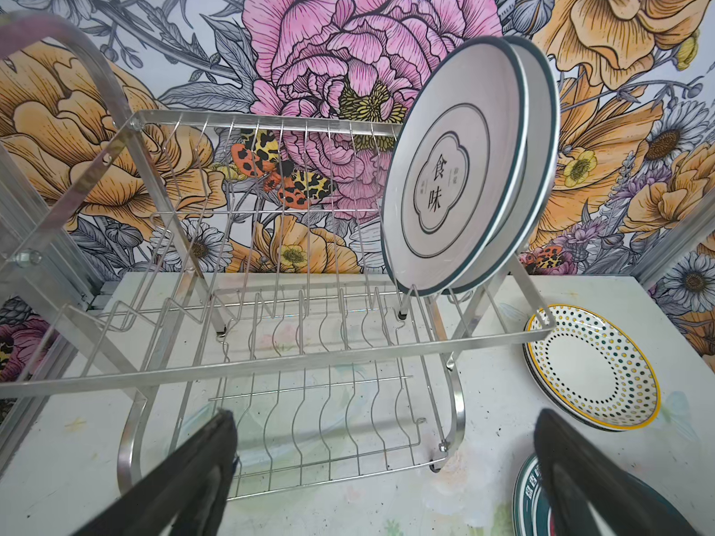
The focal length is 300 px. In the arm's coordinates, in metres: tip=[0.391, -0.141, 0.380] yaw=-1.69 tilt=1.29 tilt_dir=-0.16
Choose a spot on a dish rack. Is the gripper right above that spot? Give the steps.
Dish rack: pixel (369, 402)
Going straight down, the gripper lands: below the image
Gap right in the image ≈ 0.029 m
Gap up in the image ≈ 0.165 m
Image right, in the arm's axes = (cos(yaw), sin(yaw)) = (cos(-1.69), sin(-1.69)) = (-0.119, -0.993)
Image up, in the arm's axes = (-sin(yaw), cos(yaw)) = (0.993, -0.119)
Move = gap right * image right + gap up * image up = 0.029 * (-0.119, -0.993) + 0.165 * (0.993, -0.119) = (0.160, -0.048) m
New position = tip + move = (0.391, -0.141) + (0.160, -0.048) = (0.551, -0.189) m
Distance to move = sqrt(0.160^2 + (-0.048)^2) = 0.167 m
Lined up (within 0.02 m)? 0.167 >= 0.02, so no
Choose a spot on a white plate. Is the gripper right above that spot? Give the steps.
White plate: pixel (534, 186)
Going straight down, the gripper lands: below the image
Gap right in the image ≈ 0.080 m
Gap up in the image ≈ 0.109 m
Image right, in the arm's axes = (cos(yaw), sin(yaw)) = (cos(-1.69), sin(-1.69)) = (-0.119, -0.993)
Image up, in the arm's axes = (-sin(yaw), cos(yaw)) = (0.993, -0.119)
Move = gap right * image right + gap up * image up = 0.080 * (-0.119, -0.993) + 0.109 * (0.993, -0.119) = (0.099, -0.092) m
New position = tip + move = (0.391, -0.141) + (0.099, -0.092) = (0.490, -0.233) m
Distance to move = sqrt(0.099^2 + (-0.092)^2) = 0.135 m
Lined up (within 0.02 m)? 0.135 >= 0.02, so no
